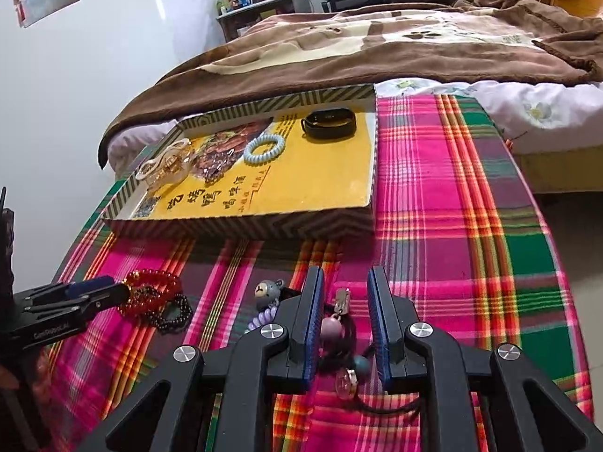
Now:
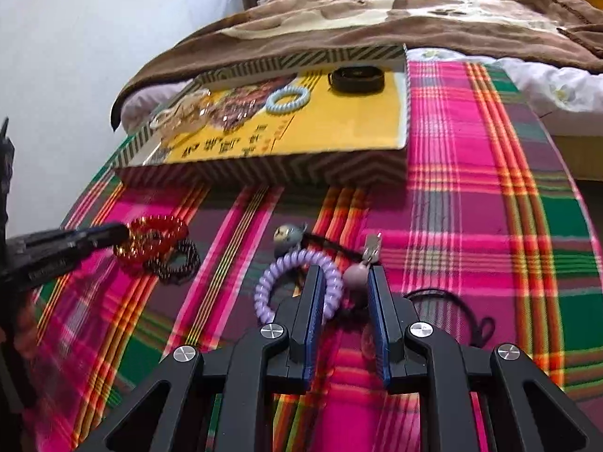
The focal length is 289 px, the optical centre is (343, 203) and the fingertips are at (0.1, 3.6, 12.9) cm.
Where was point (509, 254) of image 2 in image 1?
[472, 298]
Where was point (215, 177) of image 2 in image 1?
[199, 232]
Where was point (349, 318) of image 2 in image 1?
[323, 364]
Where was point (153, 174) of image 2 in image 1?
[142, 227]
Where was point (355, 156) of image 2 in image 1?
[325, 215]
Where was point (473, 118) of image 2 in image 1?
[442, 158]
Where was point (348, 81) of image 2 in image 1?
[320, 127]
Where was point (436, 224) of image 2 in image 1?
[402, 273]
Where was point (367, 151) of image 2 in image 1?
[335, 210]
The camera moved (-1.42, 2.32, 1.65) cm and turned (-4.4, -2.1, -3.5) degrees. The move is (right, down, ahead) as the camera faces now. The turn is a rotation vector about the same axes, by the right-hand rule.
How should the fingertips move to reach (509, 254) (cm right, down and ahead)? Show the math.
In image 1: (472, 298)
Lens distortion: too large to triangulate
Estimated depth ~ 15.3 cm
Right of the camera ~ 10.1 cm
Down from the camera ~ 3.1 cm
Offset = (right, down, depth) - fingertips = (10.1, 3.1, 15.3) - (0.1, 3.6, 12.9) = (10.0, -0.5, 2.4) cm
Would the fingertips close on that exact spot? no
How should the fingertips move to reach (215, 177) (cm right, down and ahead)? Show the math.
In image 1: (199, 232)
Lens distortion: too large to triangulate
Estimated depth ~ 22.9 cm
Right of the camera ~ -10.9 cm
Down from the camera ~ -2.2 cm
Offset = (right, down, depth) - fingertips = (-10.9, -2.2, 22.9) - (0.1, 3.6, 12.9) = (-11.0, -5.8, 10.0) cm
Would the fingertips close on that exact spot? no
